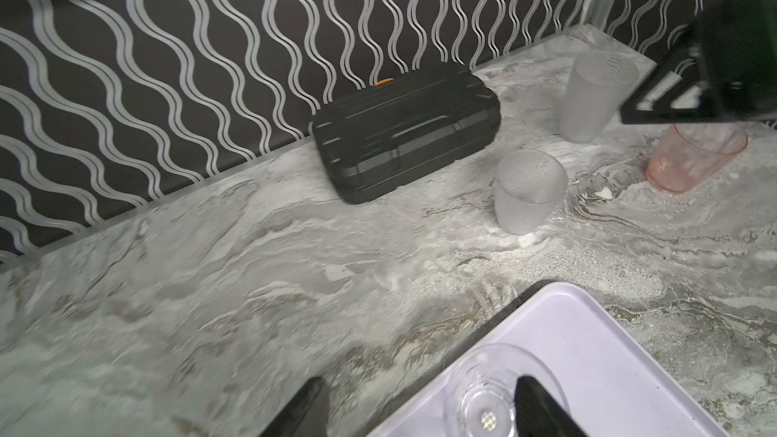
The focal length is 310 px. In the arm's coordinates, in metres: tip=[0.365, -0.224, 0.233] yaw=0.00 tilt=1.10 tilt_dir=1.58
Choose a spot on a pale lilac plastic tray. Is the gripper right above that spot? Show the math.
Pale lilac plastic tray: at (637, 413)
Where the gripper would land: (432, 433)
Gap right in the image ≈ 0.183 m
Gap up in the image ≈ 0.012 m
Image right, in the arm's axes = (cos(yaw), sin(yaw)) = (cos(0.00), sin(0.00)) = (1.000, 0.000)
Image up, in the arm's axes = (-sin(yaw), cos(yaw)) = (0.000, 1.000)
Move = gap right × image right + gap up × image up = 0.183 × (1.000, 0.000) + 0.012 × (0.000, 1.000) = (0.183, 0.012) m
New position = tip + move = (0.365, -0.224) + (0.183, 0.012) = (0.548, -0.212) m
Distance to move = √(0.183² + 0.012²) = 0.183 m
Lined up (within 0.02 m)? 0.183 ≥ 0.02, so no
